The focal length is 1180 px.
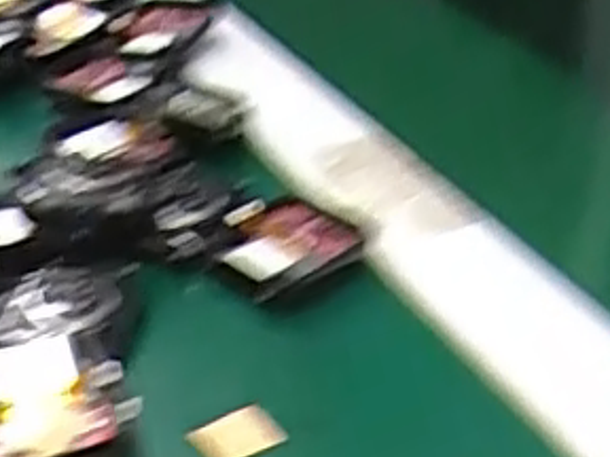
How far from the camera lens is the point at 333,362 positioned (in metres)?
0.31

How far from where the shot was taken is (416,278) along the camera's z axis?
352 millimetres

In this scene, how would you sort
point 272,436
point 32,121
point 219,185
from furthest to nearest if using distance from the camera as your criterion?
point 32,121, point 219,185, point 272,436

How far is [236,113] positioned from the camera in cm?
42.1

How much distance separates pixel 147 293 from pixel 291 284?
0.137ft

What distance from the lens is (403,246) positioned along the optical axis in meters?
0.36

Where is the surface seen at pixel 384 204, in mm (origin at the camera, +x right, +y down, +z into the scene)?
(26, -8, 387)

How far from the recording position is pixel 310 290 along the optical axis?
34.1cm

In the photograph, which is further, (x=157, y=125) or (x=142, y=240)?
(x=157, y=125)

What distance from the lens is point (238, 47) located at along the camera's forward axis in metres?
0.48

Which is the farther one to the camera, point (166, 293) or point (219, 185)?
point (219, 185)

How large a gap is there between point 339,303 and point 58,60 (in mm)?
180

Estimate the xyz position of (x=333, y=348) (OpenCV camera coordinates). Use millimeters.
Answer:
(8, 33, 320)

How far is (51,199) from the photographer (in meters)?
0.34

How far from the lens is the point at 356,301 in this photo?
0.34m

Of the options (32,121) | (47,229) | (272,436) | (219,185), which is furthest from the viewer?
(32,121)

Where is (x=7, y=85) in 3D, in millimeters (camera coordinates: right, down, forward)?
(-112, -54, 446)

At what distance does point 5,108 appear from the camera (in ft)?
1.45

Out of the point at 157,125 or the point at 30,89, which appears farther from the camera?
the point at 30,89

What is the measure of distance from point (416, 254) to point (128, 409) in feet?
0.37

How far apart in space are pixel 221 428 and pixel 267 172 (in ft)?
0.40
